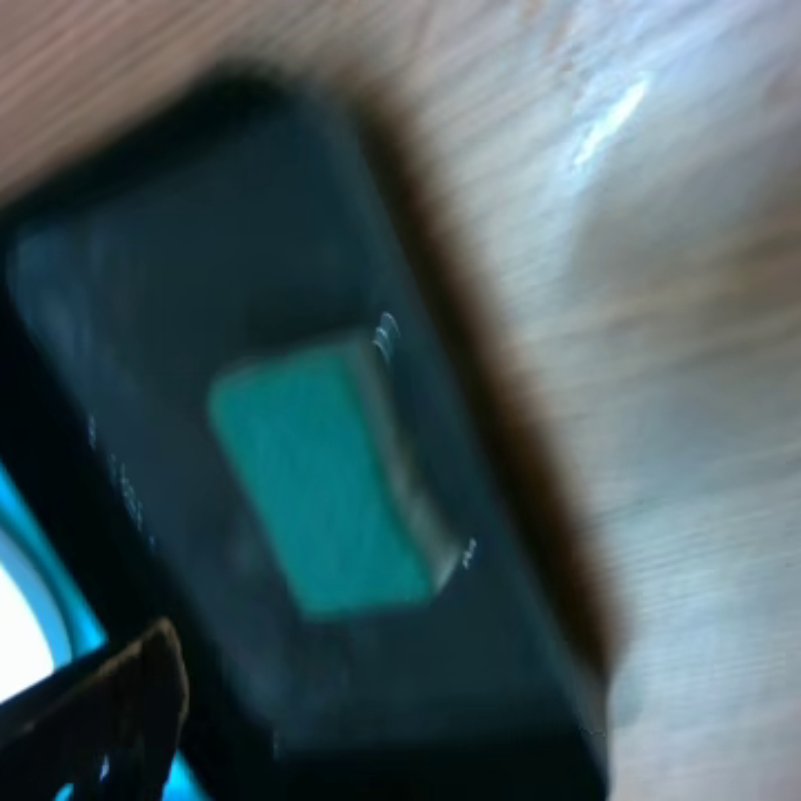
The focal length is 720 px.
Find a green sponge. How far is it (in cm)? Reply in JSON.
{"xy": [301, 403], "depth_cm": 23.4}
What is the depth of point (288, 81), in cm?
22.3
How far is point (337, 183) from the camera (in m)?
0.234
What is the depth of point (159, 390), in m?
0.286
